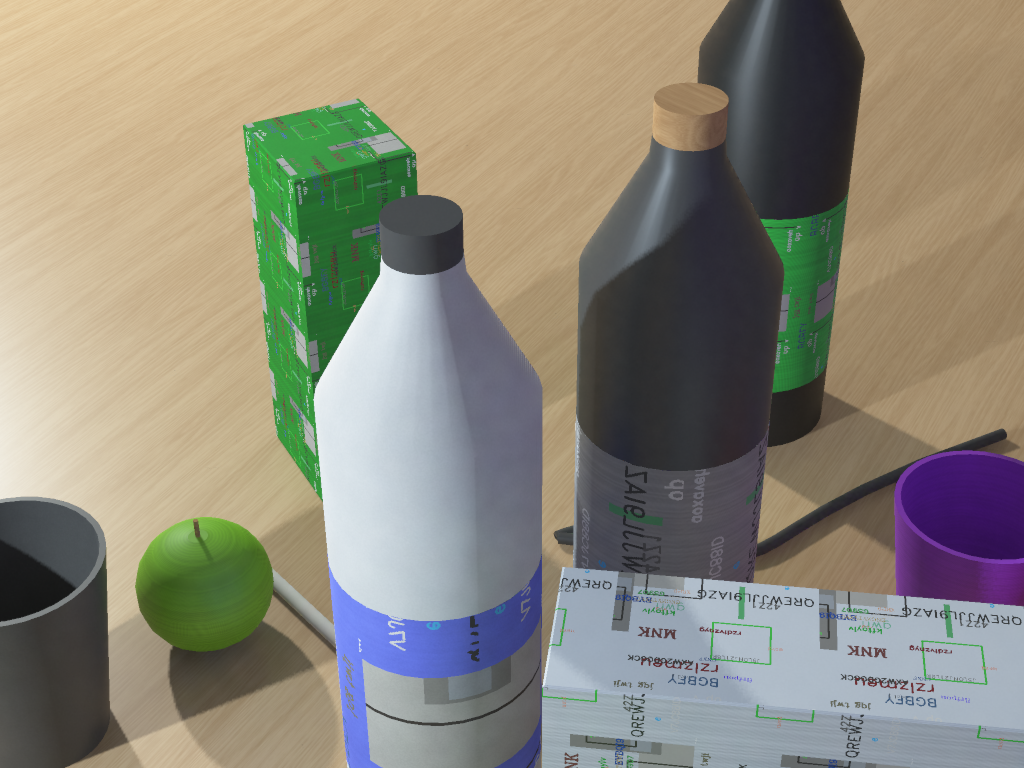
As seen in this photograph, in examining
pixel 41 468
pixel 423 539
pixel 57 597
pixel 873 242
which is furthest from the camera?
pixel 873 242

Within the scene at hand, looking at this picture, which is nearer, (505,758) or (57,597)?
(505,758)

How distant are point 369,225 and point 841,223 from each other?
0.265 meters

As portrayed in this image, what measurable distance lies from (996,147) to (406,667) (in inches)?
32.35

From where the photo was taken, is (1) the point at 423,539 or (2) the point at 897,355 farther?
(2) the point at 897,355

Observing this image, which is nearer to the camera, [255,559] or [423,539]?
[423,539]

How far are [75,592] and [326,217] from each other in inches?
9.23

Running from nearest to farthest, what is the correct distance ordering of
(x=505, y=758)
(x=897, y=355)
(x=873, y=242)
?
(x=505, y=758) → (x=897, y=355) → (x=873, y=242)

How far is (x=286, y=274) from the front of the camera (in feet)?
2.945

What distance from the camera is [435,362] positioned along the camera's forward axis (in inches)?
23.90

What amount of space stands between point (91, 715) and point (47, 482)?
22.1 cm

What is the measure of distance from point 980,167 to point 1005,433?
35.1cm

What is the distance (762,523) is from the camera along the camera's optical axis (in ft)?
3.095

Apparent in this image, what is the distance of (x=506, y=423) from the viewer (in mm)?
621

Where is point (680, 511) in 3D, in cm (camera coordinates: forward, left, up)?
(74.5, -7.5, -5.6)

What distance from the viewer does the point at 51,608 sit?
28.86 inches

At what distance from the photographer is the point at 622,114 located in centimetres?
136.4

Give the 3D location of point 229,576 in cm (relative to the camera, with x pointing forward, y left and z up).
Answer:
(82.9, 13.9, -9.5)

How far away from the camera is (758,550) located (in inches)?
36.07

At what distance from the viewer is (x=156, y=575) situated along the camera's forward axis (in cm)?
83.0

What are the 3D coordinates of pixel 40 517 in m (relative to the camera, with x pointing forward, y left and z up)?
(0.798, 0.223, -0.063)

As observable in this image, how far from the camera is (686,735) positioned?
545 millimetres

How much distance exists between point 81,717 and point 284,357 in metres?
0.245
